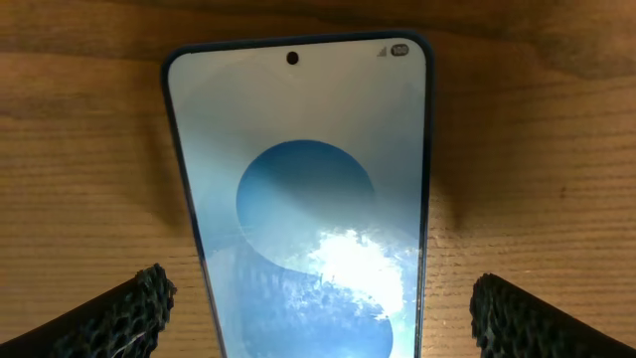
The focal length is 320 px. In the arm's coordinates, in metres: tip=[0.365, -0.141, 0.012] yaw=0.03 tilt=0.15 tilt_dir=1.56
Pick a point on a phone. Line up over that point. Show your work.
Phone: at (318, 317)
Going straight down, the gripper lands at: (317, 268)
Offset right in the picture ≈ 0.000 m
Offset up in the picture ≈ -0.021 m
Picture right, in the arm's axes = (cos(yaw), sin(yaw)) = (cos(0.03), sin(0.03)) = (1.000, 0.030)
Picture up, in the arm's axes = (-sin(yaw), cos(yaw)) = (-0.030, 1.000)
Move = offset right × picture right + offset up × picture up = 0.000 × (1.000, 0.030) + (-0.021) × (-0.030, 1.000) = (0.001, -0.021) m
Goal = tip + move = (0.365, -0.141) + (0.001, -0.021) = (0.366, -0.162) m
Distance to move = √(0.001² + (-0.021)²) = 0.021 m
Already lined up (within 0.02 m)? 0.021 ≥ 0.02, so no
